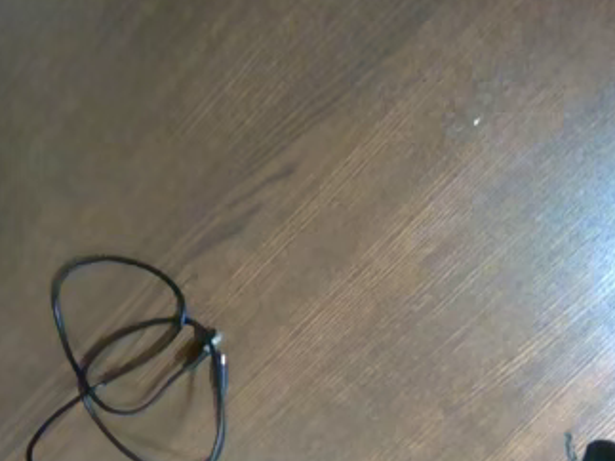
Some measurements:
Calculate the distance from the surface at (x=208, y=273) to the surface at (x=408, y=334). It comes to 14 cm.
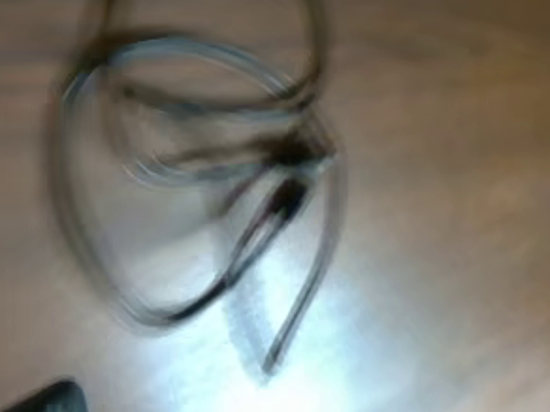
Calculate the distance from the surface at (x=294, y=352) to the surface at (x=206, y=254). It comes to 7 cm.
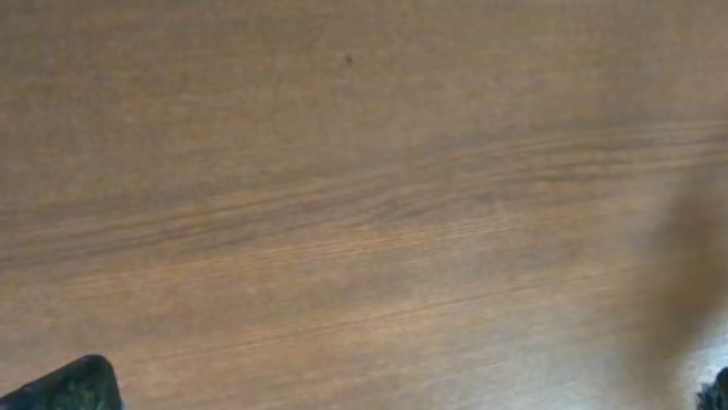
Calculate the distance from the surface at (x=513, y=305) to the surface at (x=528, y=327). It comes to 2 cm.
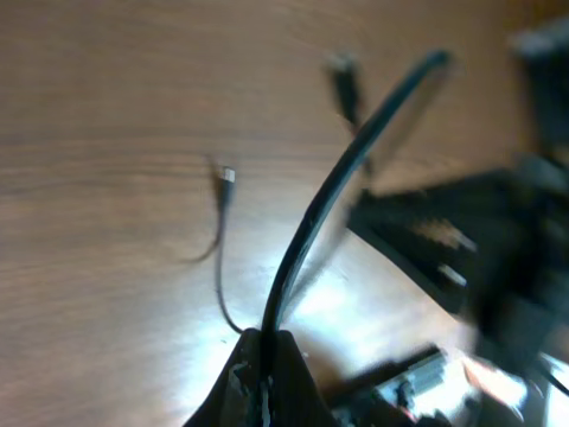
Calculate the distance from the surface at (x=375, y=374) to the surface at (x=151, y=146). It comes to 47 cm.
